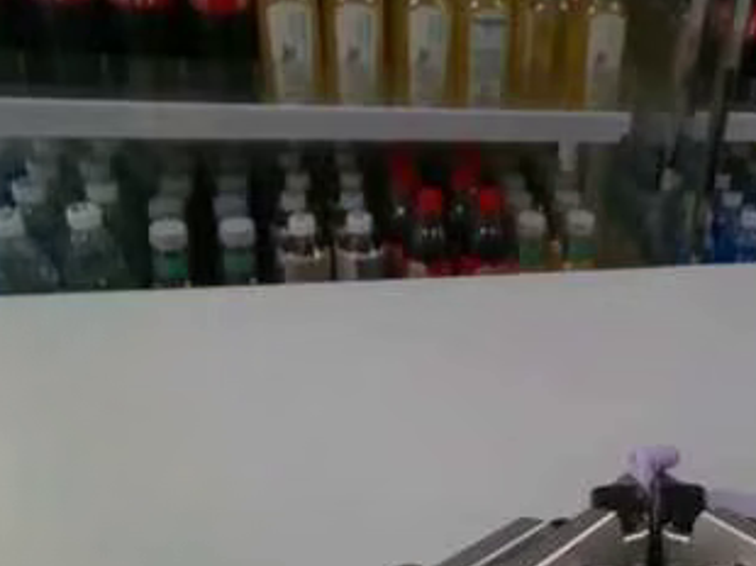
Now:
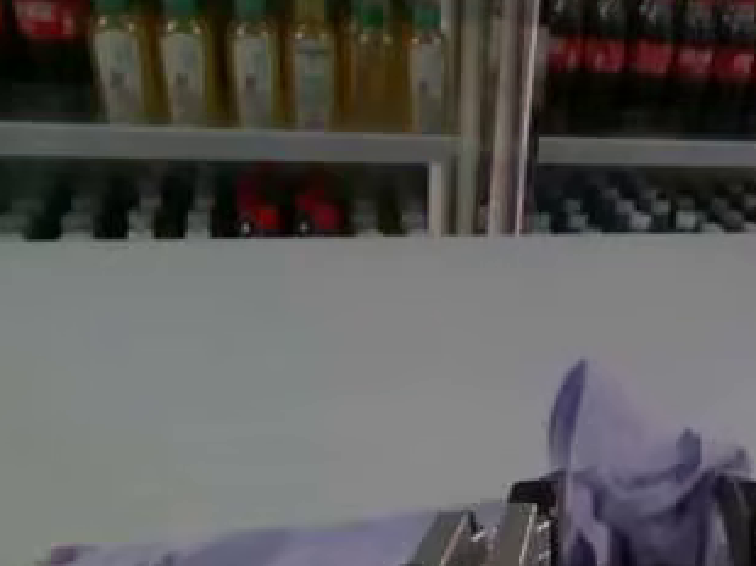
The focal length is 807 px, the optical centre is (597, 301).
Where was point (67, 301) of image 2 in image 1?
[437, 370]
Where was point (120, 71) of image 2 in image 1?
[292, 46]
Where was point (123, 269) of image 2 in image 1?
[468, 322]
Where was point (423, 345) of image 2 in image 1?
out of view
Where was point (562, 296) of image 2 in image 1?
out of view
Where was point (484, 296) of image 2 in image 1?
out of view
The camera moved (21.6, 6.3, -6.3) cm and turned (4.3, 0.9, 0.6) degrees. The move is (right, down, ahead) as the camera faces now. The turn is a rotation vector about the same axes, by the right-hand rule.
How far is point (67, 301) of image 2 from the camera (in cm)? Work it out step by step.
Same point in image 1: (437, 370)
Lens distortion: small
Corrected for the turn = (437, 370) rotated by (-4.3, -0.9, -0.6) degrees = (423, 434)
Parallax in x = 423 - 67 = 356 px
Pixels from centre = 423 - 597 = -174 px
Depth = (focal length × move right - pixels from centre × move ahead) / parallax = (807 × 21.6 - (-174) × (-6.3)) / 356 = (17431.2 - 1096.2) / 356 = 16335 / 356 = 45.9 cm
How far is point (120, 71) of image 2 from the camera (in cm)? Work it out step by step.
Same point in image 1: (292, 46)
Lens distortion: small
Corrected for the turn = (292, 46) rotated by (-4.3, -0.9, -0.6) degrees = (282, 113)
Parallax in x = 282 - 120 = 162 px
Pixels from centre = 282 - 597 = -315 px
Depth = (focal length × move right - pixels from centre × move ahead) / parallax = (807 × 21.6 - (-315) × (-6.3)) / 162 = (17431.2 - 1984.5) / 162 = 15446.7 / 162 = 95.4 cm
